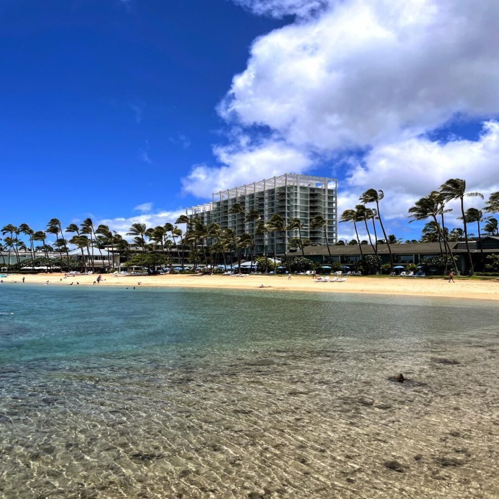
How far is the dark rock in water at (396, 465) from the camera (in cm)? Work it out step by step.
Edge pixels: (383, 462), (406, 469)
Physical size ≈ 33.2 cm
Size in pixels = √((406 - 383)² + (469 - 462)²) = 24 px
Focal length ≈ 380 px
Depth = focal length · physical size / size in pixels = 380 · 33.2 / 24 = 525.7 cm
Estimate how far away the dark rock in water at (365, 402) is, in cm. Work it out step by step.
Edge pixels: (358, 401), (374, 403)
Physical size ≈ 33.1 cm
Size in pixels = √((374 - 358)² + (403 - 401)²) = 16 px
Depth = focal length · physical size / size in pixels = 380 · 33.1 / 16 = 786.1 cm
